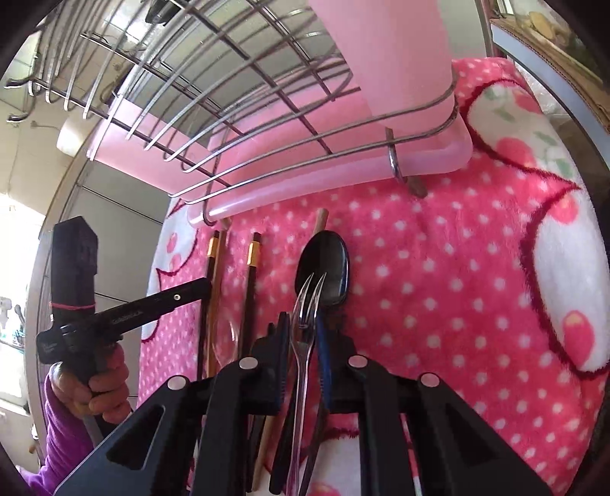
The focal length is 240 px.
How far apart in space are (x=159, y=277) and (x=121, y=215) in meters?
0.654

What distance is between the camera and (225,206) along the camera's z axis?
0.634ft

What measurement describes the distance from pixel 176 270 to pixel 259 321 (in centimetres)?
17.1

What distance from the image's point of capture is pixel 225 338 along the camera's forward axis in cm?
19.3

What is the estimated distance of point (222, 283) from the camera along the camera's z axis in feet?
0.702

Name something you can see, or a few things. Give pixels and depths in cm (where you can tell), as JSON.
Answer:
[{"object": "clear plastic fork", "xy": [302, 350]}, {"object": "black spoon", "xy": [324, 267], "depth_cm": 14.7}]

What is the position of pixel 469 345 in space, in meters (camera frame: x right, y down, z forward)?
(0.089, 0.046, 0.097)

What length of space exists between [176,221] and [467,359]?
14.95 inches

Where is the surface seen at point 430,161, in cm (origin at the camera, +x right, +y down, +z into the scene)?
(7.0, -5.4, 10.9)

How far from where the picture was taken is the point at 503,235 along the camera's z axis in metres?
0.101

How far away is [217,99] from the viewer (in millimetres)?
690

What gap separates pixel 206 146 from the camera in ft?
0.809

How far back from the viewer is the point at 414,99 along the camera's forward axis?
0.085 meters

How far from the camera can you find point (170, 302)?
0.169 metres

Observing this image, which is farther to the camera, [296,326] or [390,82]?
[296,326]

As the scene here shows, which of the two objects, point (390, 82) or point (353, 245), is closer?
point (390, 82)

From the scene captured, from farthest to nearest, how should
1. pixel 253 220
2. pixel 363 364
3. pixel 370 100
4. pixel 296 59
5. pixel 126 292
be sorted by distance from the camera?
pixel 126 292 > pixel 296 59 > pixel 253 220 > pixel 370 100 > pixel 363 364

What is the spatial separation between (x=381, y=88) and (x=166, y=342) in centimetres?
32.9
